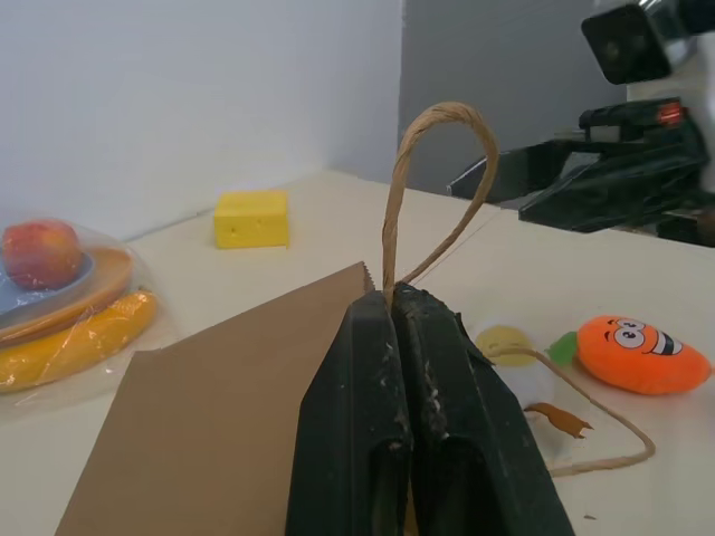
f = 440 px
Depth comparison between the point at (41, 269) and the point at (642, 174): which is farther? Answer in a sentence.
Answer: Between the point at (41, 269) and the point at (642, 174), the more distant from the lens is the point at (41, 269).
Depth comparison between the point at (658, 182) and the point at (10, 281): which is farther? Answer in a sentence.
Answer: Between the point at (658, 182) and the point at (10, 281), the more distant from the lens is the point at (10, 281).
Depth comparison between the point at (524, 359) and the point at (651, 181): which is farther? Answer in a sentence.
Answer: Between the point at (524, 359) and the point at (651, 181), the more distant from the lens is the point at (524, 359).
depth of the point at (227, 243)
Answer in a sentence.
Answer: From the look of it, the point at (227, 243) is 57.9 cm from the camera.
How much distance lies between the point at (642, 174) and the point at (227, 243), point to point? Answer in a sentence.
Answer: The direct distance between the point at (642, 174) and the point at (227, 243) works out to 49.3 cm.
The point at (524, 359) to the point at (658, 182), how far? Answer in a sentence.
Answer: The straight-line distance between the point at (524, 359) and the point at (658, 182) is 21.7 cm.
